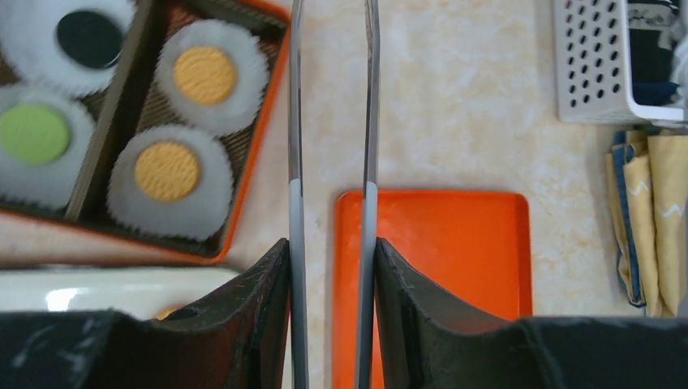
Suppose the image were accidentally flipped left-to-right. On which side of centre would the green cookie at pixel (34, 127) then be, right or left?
right

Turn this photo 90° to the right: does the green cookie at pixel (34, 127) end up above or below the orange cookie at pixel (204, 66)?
above

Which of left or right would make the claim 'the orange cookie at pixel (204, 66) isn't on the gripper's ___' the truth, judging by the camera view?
right

